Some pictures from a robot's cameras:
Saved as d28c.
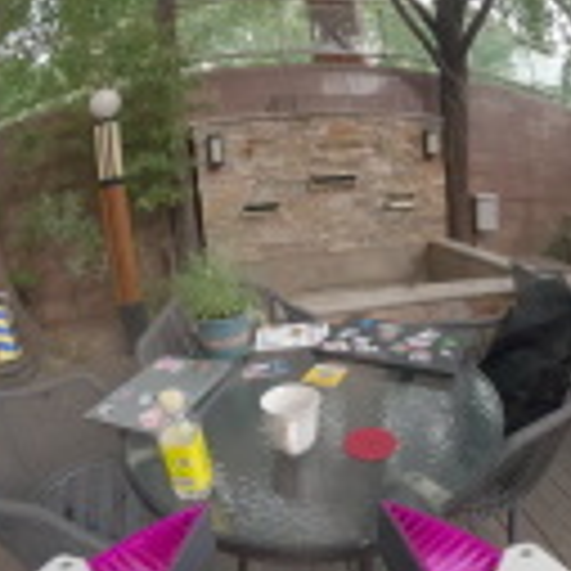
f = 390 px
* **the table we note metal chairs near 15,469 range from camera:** 968 millimetres
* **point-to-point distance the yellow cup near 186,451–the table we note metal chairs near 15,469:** 978 millimetres
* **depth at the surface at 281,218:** 3600 millimetres
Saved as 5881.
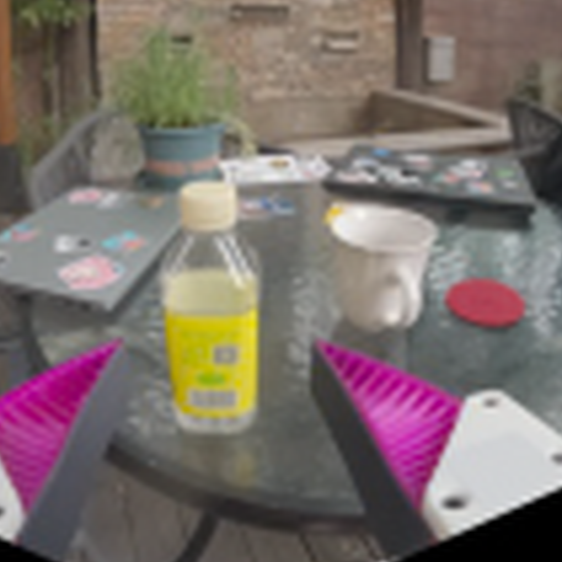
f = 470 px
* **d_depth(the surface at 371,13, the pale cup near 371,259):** 3014 millimetres
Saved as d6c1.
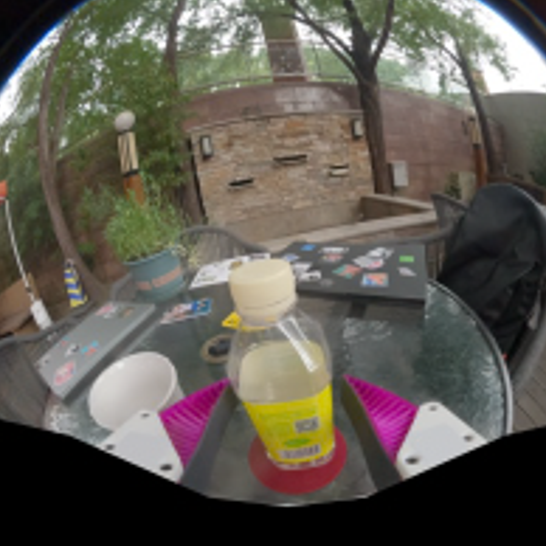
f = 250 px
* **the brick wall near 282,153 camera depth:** 3028 millimetres
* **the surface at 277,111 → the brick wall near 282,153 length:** 646 millimetres
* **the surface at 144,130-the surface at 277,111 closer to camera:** the surface at 144,130
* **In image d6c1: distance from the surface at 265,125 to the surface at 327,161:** 1011 millimetres
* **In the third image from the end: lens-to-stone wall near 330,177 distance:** 3597 millimetres
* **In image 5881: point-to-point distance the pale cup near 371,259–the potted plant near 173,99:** 446 millimetres
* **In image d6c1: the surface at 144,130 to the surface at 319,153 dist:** 2298 millimetres
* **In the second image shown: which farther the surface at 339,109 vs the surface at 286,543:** the surface at 339,109
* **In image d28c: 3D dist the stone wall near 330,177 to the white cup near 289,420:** 3297 millimetres
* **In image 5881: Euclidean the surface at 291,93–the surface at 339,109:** 476 millimetres
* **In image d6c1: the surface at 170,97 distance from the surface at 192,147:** 858 millimetres
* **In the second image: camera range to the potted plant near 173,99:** 653 millimetres
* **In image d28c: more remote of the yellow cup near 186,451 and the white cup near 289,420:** the white cup
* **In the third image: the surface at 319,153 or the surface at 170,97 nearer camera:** the surface at 170,97
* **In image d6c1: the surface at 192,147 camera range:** 2757 millimetres
